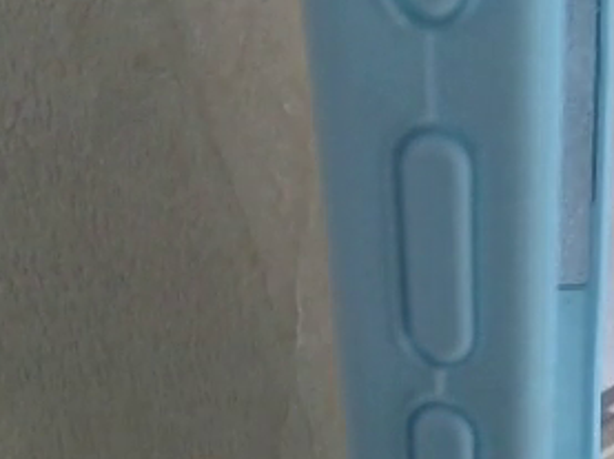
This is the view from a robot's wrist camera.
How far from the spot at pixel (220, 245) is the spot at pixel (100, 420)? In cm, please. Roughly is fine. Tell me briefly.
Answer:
Estimated: 3 cm.
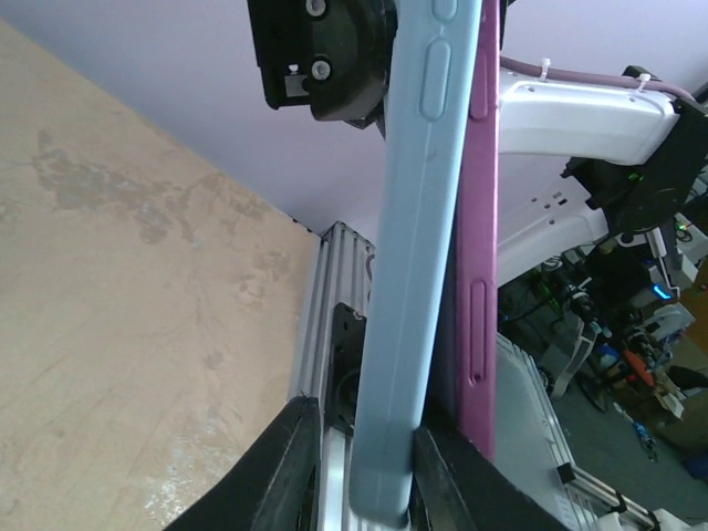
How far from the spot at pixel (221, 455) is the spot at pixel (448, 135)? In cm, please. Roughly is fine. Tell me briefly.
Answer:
Estimated: 37 cm.
